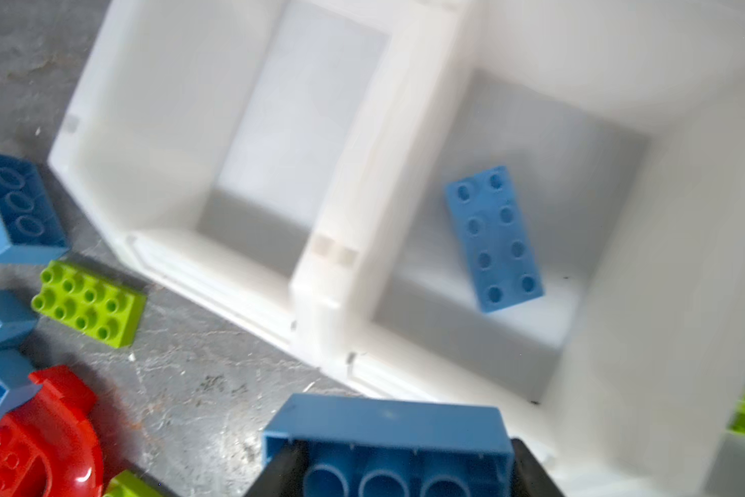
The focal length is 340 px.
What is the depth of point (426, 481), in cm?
8.3
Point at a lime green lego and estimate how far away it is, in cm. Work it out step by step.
Position in the image: (82, 299)
Endpoints: (42, 283), (137, 325)
Span in the image = sqrt((137 - 42)^2 + (325 - 283)^2) = 104 px
True span ≈ 6.7 cm
Depth = focal length * true span / span in the image = 340 * 6.7 / 104 = 21.9 cm
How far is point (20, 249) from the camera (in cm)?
19.7
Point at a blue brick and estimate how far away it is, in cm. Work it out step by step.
Position in the image: (481, 198)
Endpoints: (473, 175), (513, 304)
Span in the image = sqrt((513 - 473)^2 + (304 - 175)^2) = 135 px
True span ≈ 6.2 cm
Depth = focal length * true span / span in the image = 340 * 6.2 / 135 = 15.6 cm
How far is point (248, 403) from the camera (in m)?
0.204
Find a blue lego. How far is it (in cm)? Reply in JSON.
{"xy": [410, 472], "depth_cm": 8.7}
